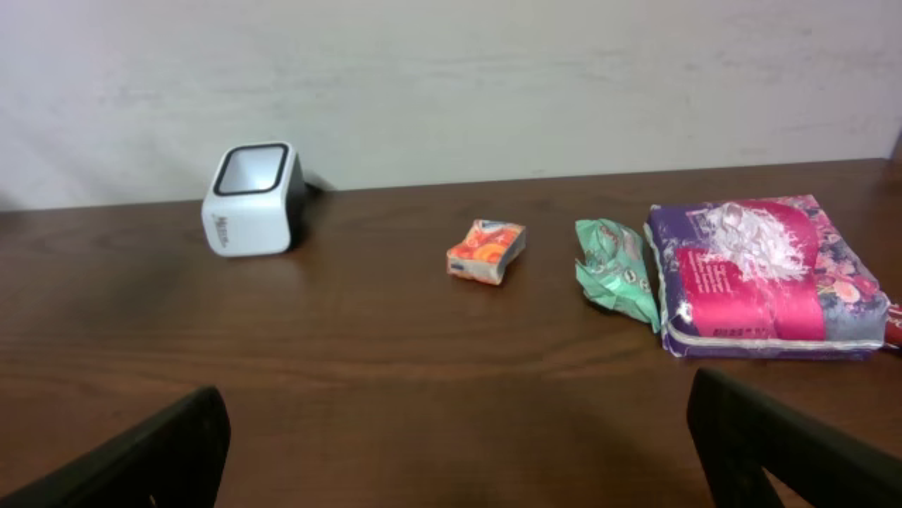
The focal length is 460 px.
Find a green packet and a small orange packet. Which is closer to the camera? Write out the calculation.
Green packet: at (612, 277), depth ≈ 35.2 cm
Small orange packet: at (493, 244), depth ≈ 41.0 cm
Comparison: 35.2 < 41.0
Closer: green packet
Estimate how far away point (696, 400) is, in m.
0.09
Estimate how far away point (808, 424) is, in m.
0.07
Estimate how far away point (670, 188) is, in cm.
56.8
